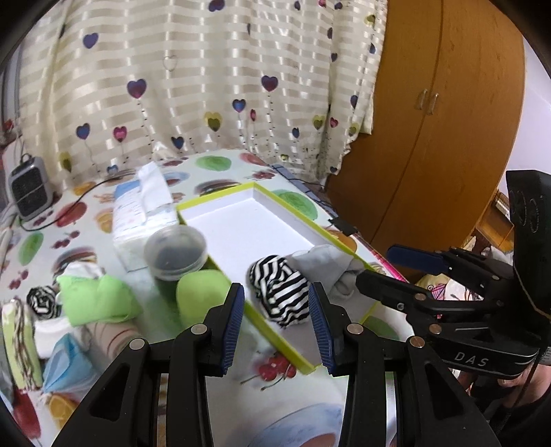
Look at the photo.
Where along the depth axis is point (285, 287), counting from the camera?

From where the picture was taken, point (285, 287) is about 8.2 inches away.

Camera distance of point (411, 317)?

From where the picture was taken, point (411, 317) is about 3.8 inches away.

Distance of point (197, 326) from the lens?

Point (197, 326) is at a depth of 3.0 inches.

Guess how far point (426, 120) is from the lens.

The image puts point (426, 120) at a depth of 23.7 inches.

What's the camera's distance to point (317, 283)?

Point (317, 283) lies at roughly 4.6 inches from the camera.

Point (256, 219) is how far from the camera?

The distance between the lens and point (256, 219) is 13.6 inches.

